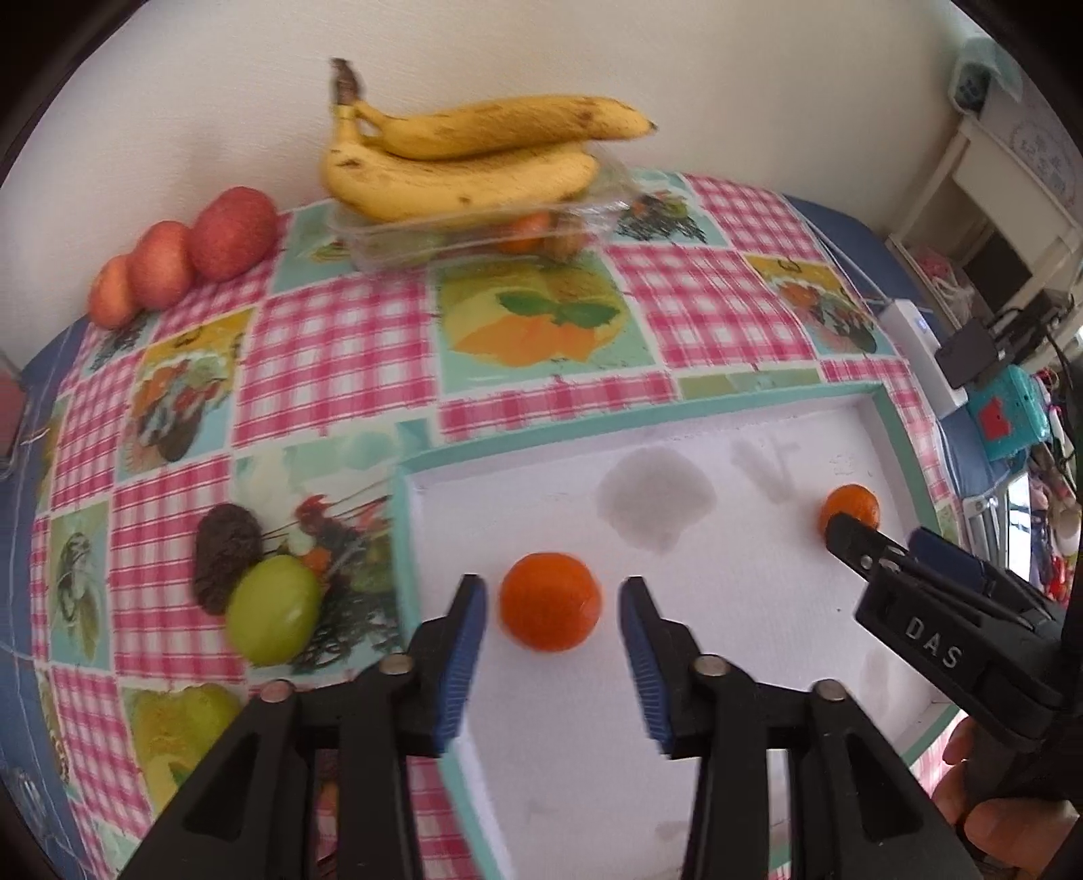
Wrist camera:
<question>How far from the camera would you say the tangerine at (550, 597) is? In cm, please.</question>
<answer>14 centimetres</answer>
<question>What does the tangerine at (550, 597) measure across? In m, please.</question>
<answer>0.04 metres</answer>
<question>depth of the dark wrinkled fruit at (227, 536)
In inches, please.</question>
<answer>6 inches</answer>
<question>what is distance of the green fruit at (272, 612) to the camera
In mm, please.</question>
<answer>131 millimetres</answer>
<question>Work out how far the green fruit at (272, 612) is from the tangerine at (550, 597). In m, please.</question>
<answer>0.11 metres</answer>
